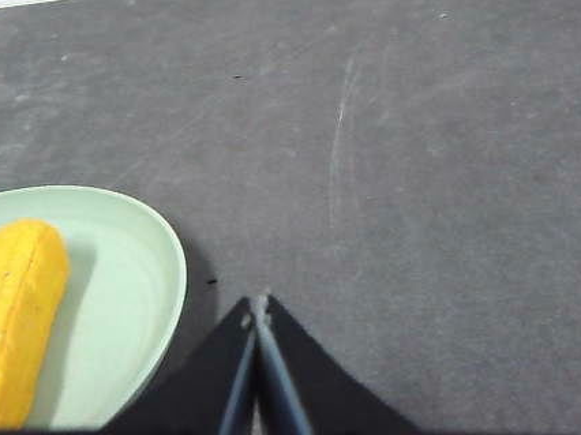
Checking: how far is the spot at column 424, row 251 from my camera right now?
It's 311 millimetres away.

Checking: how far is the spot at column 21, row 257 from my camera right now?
It's 275 millimetres away.

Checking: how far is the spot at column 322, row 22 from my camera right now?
It's 576 millimetres away.

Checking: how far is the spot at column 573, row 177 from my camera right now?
It's 346 millimetres away.

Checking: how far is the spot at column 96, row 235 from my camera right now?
It's 331 millimetres away.

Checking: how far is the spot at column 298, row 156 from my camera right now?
It's 393 millimetres away.

